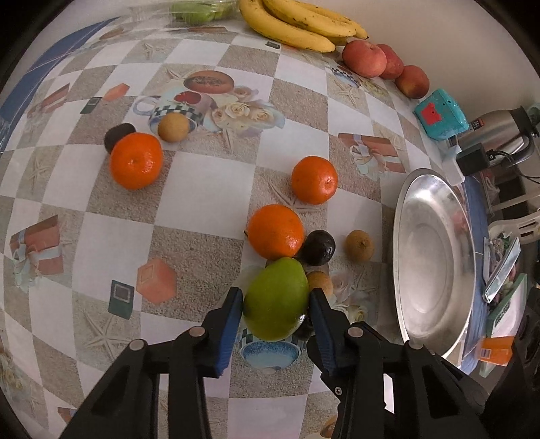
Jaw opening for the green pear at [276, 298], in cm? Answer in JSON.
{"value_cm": 3.4}
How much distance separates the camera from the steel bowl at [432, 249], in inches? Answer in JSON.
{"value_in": 8.4}
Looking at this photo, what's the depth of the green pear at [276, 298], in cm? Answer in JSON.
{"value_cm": 10.8}
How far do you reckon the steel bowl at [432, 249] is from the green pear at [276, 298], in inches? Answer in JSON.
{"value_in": 9.2}
